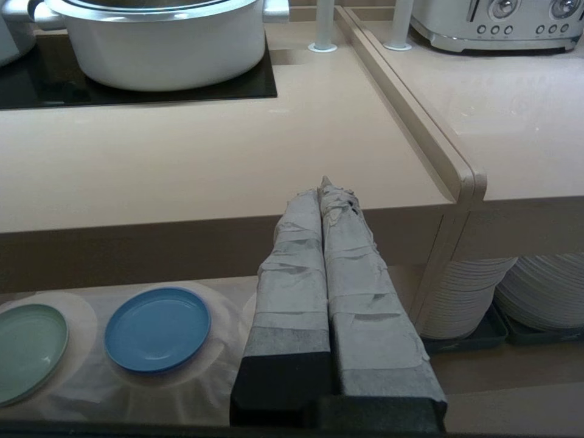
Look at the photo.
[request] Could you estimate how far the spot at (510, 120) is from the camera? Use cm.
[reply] 53.0
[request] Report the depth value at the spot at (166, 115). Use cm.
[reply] 53.1
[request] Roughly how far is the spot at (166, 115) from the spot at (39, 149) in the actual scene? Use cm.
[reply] 16.2
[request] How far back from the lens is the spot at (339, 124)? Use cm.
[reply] 51.4
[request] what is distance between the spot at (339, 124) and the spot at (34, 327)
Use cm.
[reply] 68.5
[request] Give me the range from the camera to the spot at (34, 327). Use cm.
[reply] 72.8
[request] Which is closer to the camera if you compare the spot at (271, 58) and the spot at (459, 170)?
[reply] spot at (459, 170)
